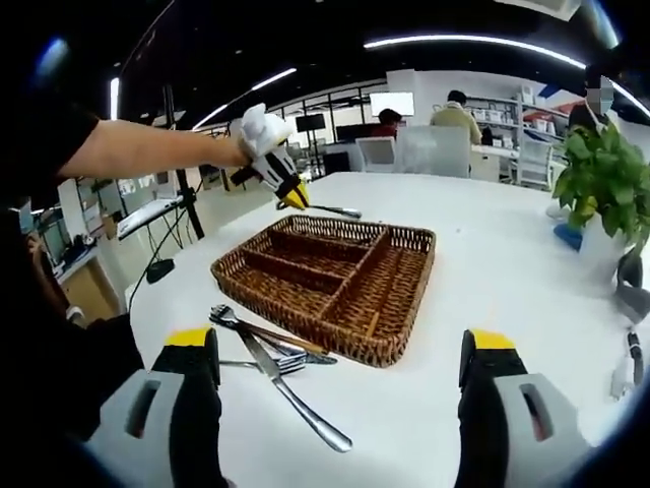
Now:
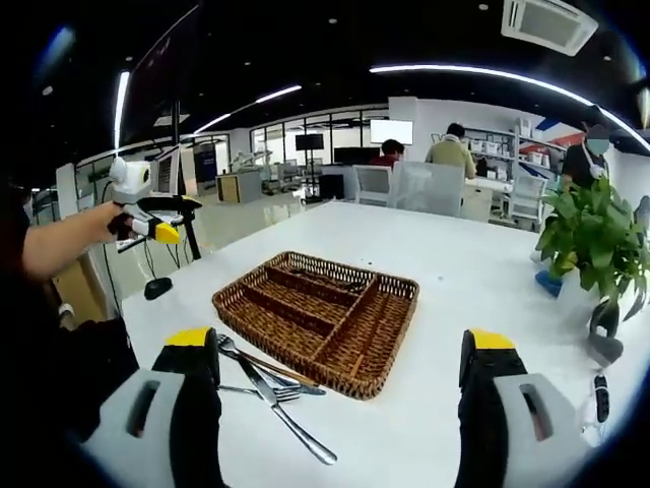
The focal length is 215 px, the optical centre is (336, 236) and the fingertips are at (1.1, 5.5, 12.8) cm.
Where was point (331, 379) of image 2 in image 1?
[342, 343]
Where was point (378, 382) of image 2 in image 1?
[399, 342]
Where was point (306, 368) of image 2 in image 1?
[312, 331]
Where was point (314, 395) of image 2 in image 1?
[323, 365]
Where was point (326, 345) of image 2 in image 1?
[335, 302]
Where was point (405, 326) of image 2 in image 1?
[424, 279]
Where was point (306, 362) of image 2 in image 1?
[311, 322]
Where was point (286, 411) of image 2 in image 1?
[290, 387]
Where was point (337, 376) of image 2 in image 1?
[349, 337]
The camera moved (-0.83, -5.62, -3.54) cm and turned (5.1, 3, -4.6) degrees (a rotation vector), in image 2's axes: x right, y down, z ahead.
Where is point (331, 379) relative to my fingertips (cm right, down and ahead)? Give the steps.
In image 1: (342, 343)
Lens distortion: too large to triangulate
Depth by eye ≈ 24.4 cm
Right of the camera ≈ -0.6 cm
Down from the camera ≈ 19.4 cm
From the fingertips = (right, down, depth) - fingertips = (-0.6, 19.4, 24.4) - (1.1, 5.5, 12.8) = (-1.7, 13.9, 11.6) cm
Between the fingers? no
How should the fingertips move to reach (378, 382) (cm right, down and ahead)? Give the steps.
In image 1: (399, 342)
Lens distortion: too large to triangulate
Depth by eye ≈ 22.3 cm
Right of the camera ≈ 5.3 cm
Down from the camera ≈ 18.5 cm
From the fingertips = (right, down, depth) - fingertips = (5.3, 18.5, 22.3) - (1.1, 5.5, 12.8) = (4.2, 13.0, 9.5) cm
Between the fingers? no
